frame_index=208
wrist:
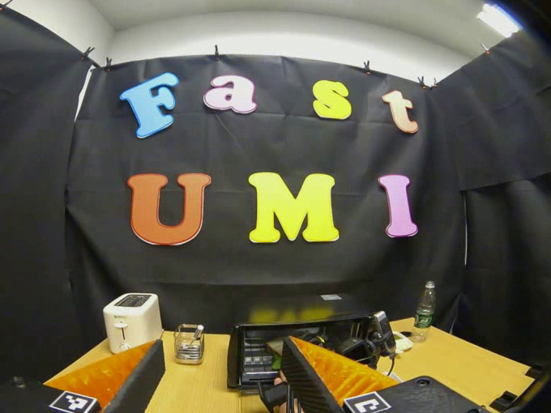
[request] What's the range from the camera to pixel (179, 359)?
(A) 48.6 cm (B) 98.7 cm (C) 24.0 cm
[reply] (A)
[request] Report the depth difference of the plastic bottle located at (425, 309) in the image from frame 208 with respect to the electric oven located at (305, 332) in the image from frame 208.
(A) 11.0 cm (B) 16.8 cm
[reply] (B)
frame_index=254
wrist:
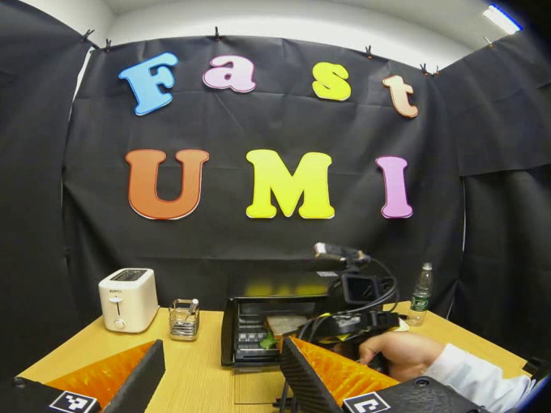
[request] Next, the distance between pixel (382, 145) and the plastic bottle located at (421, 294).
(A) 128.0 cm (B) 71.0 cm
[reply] (B)
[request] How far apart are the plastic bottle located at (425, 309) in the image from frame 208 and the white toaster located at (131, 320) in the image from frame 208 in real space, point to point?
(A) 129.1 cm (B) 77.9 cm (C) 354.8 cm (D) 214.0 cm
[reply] (B)
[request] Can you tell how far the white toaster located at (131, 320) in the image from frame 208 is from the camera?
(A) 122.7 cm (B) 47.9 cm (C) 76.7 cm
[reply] (B)
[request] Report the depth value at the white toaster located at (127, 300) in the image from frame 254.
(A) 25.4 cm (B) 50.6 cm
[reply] (B)
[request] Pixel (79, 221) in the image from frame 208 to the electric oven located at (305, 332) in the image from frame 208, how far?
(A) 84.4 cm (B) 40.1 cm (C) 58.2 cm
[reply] (A)
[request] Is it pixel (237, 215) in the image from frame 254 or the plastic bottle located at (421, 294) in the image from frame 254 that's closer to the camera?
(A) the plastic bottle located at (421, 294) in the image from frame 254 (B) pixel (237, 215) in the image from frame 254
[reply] (A)
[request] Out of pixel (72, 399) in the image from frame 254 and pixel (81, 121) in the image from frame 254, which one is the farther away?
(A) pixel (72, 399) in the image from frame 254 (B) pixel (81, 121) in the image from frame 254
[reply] (B)
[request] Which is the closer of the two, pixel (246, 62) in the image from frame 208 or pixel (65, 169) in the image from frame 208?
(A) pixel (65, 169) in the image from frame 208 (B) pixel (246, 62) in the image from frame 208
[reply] (A)
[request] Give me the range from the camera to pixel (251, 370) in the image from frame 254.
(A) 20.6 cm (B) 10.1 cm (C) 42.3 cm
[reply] (C)
